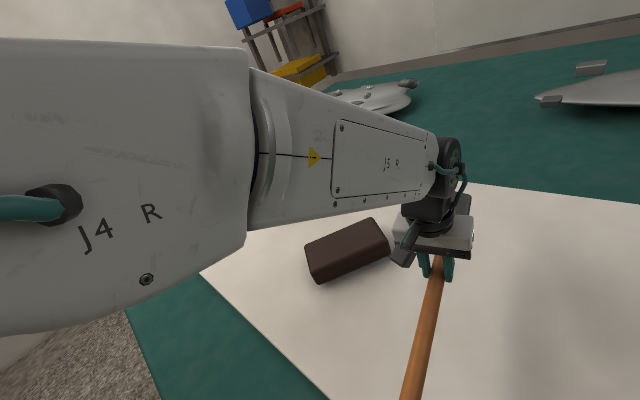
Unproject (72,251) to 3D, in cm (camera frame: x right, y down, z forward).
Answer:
(-6.9, 1.4, 7.6)

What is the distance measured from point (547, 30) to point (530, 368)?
5.865 feet

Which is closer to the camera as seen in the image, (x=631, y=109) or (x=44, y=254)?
(x=44, y=254)

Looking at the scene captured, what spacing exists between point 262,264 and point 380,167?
0.74 m

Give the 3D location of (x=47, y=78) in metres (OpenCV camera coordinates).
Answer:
(-0.068, -0.030, 0.068)

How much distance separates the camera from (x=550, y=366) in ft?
1.44

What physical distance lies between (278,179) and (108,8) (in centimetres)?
306.2

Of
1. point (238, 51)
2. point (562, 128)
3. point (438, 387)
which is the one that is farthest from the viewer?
point (562, 128)

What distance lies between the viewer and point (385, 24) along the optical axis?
2.18 meters

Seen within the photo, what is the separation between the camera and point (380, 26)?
2213 mm

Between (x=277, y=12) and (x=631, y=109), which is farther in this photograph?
(x=277, y=12)

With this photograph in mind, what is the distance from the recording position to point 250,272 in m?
0.86

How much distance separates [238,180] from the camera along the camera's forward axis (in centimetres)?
10.8

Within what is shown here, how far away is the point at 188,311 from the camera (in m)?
0.84

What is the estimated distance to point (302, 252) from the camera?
849mm

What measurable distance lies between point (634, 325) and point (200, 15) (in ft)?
11.21

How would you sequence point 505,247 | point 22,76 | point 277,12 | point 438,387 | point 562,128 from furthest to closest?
point 277,12 → point 562,128 → point 505,247 → point 438,387 → point 22,76

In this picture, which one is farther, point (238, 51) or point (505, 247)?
point (505, 247)

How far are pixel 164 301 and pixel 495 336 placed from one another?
3.098ft

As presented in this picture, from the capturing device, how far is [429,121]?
1270 millimetres

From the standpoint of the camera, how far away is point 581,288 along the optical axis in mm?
508

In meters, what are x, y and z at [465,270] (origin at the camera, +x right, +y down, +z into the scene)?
(0.330, 0.160, 0.616)

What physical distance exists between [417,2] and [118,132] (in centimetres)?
244.4
